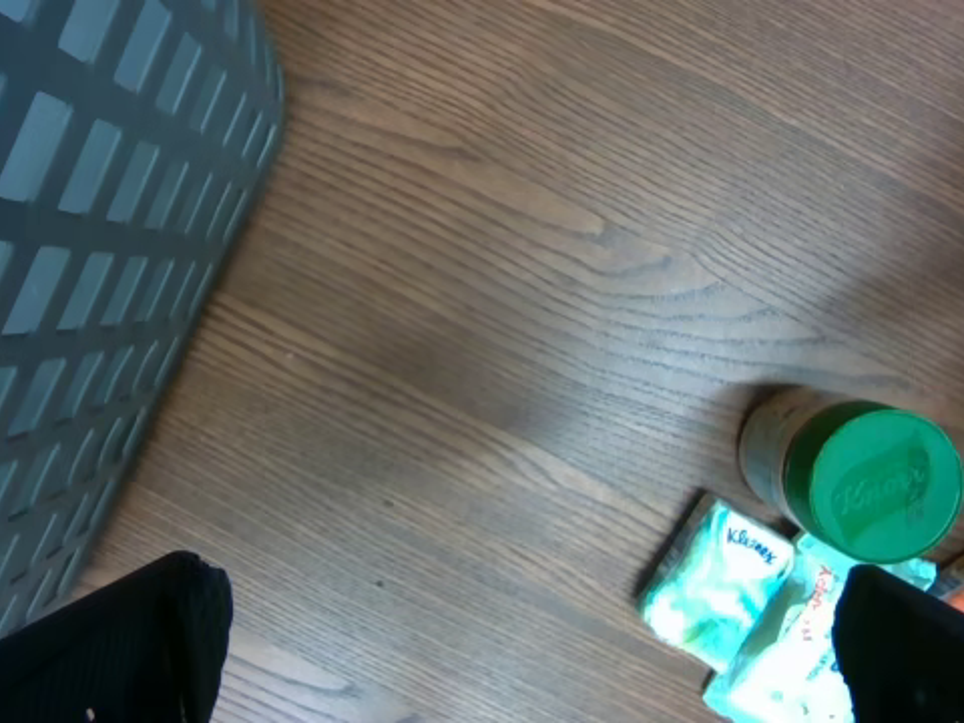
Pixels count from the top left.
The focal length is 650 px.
the depth move for the jar to reach the grey basket at (83, 111), relative to the camera, is closer
Vertical direction in the photo, the jar to the grey basket at (83, 111): up.
The horizontal direction the jar must move in the image to reach the grey basket at (83, 111) is left.
